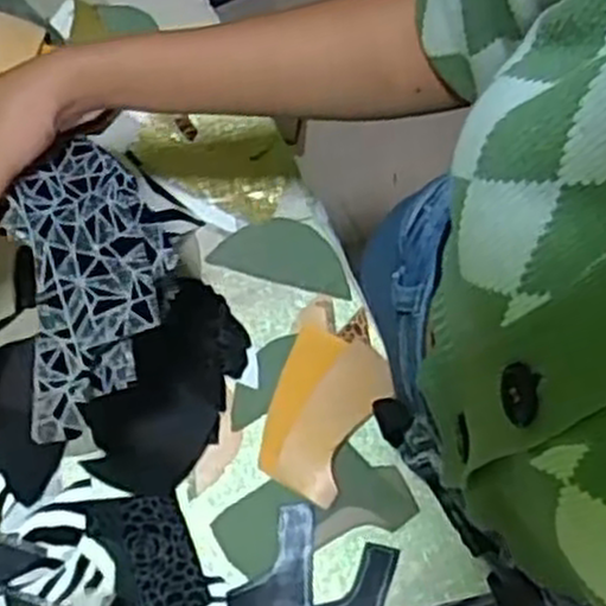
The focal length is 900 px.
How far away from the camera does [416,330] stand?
473 mm

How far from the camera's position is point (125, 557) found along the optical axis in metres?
0.644

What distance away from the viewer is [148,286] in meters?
0.503

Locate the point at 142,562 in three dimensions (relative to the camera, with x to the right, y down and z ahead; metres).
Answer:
(-0.113, 0.183, 0.643)

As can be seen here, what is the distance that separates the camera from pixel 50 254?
0.485 metres

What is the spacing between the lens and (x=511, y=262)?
1.028 ft

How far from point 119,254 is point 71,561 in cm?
26.2

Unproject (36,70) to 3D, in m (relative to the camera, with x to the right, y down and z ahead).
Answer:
(-0.140, -0.122, 0.463)

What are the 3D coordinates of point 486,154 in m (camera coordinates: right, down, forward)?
(0.064, -0.052, 0.311)

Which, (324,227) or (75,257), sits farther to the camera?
(324,227)

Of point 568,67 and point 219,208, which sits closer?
point 568,67

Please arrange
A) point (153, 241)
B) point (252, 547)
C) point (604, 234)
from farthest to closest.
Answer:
point (252, 547), point (153, 241), point (604, 234)

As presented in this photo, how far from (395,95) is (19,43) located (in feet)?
1.166

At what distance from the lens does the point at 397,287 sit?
0.498 metres

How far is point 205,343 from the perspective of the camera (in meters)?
0.681

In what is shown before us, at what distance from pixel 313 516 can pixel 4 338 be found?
25.5 cm

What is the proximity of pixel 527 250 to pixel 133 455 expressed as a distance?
418mm

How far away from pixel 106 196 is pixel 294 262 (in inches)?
8.79

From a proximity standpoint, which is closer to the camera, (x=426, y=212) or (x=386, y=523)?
(x=426, y=212)

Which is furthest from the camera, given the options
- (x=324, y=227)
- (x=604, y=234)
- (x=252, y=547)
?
(x=324, y=227)

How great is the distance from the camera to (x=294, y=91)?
486 mm

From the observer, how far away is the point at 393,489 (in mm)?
661

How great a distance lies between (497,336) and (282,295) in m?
0.381
